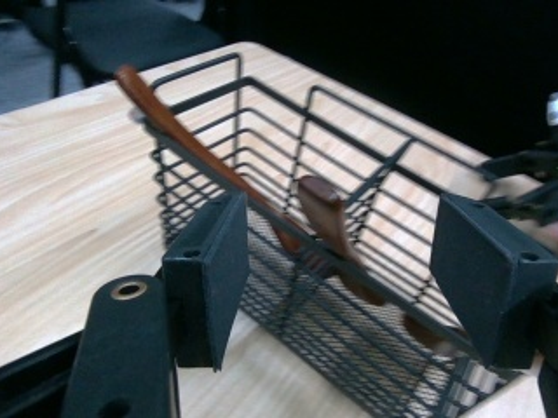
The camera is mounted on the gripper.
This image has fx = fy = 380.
The distance from the camera to the surface at (x=332, y=112) is 49cm.
The surface at (x=457, y=288) is at a depth of 9cm.
From the camera's viewpoint, the closer of the surface at (x=86, y=93) and the surface at (x=96, y=229) is the surface at (x=96, y=229).
Measured from the camera, the surface at (x=527, y=229) is 37cm away.
The surface at (x=407, y=47) and the surface at (x=96, y=229) are 116cm apart.
From the lens, the surface at (x=375, y=249) is about 31cm away.
